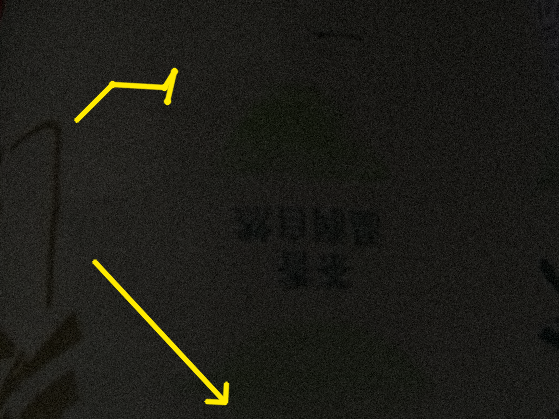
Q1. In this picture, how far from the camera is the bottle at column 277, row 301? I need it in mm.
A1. 58

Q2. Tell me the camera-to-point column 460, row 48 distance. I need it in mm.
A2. 68

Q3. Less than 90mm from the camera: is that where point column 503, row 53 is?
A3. yes

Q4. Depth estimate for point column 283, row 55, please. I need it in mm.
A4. 64

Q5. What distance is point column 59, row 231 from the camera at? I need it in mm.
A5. 65

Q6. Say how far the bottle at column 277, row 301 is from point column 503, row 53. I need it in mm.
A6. 30

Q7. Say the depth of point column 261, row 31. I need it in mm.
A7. 65

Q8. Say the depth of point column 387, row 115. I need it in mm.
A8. 64

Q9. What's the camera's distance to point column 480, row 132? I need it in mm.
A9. 66

